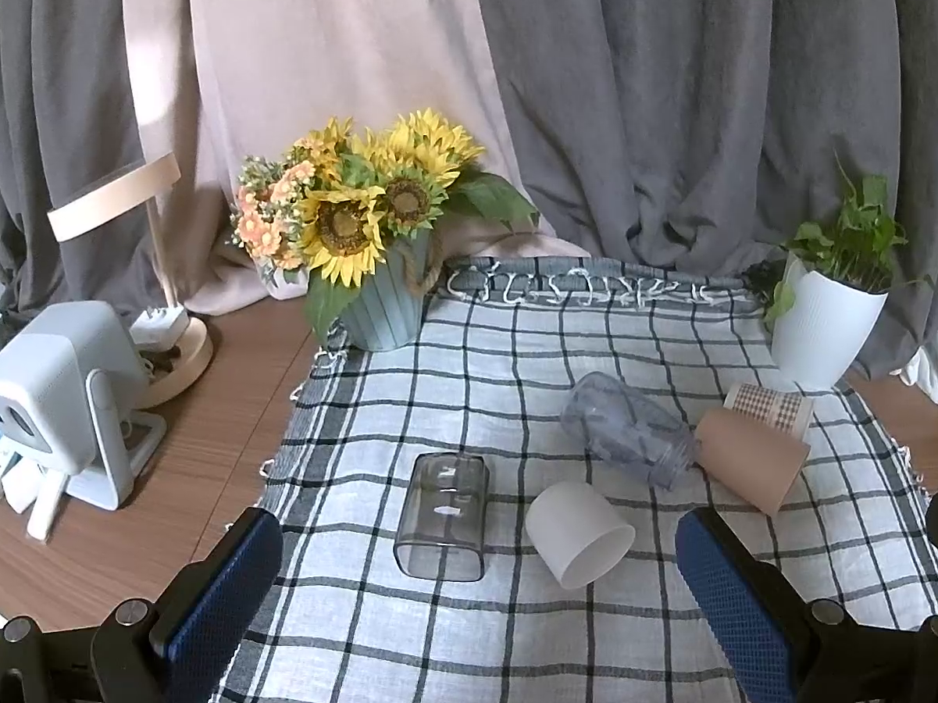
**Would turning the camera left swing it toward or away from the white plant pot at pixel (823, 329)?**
away from

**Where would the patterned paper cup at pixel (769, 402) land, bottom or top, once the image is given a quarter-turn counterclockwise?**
top

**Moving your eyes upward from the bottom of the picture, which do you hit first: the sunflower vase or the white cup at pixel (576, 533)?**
the white cup

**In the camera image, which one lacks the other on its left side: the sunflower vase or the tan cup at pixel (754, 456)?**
the sunflower vase

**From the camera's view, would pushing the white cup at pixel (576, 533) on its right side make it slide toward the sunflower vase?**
yes

